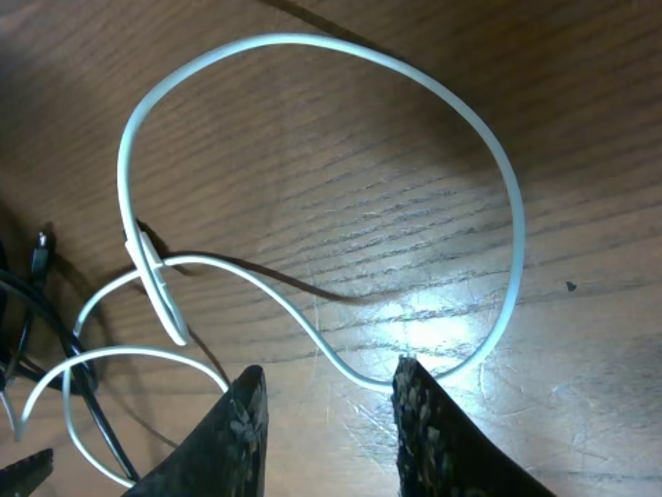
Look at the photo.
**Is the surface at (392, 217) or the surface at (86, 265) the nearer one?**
the surface at (392, 217)

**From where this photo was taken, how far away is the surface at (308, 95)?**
14.9 cm

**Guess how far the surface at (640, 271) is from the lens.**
13.3 cm

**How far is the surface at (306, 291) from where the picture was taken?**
17.2 cm

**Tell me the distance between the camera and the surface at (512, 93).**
13.0 cm

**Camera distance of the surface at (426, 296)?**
15.7 cm

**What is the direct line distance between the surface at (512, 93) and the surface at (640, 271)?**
6.5 cm

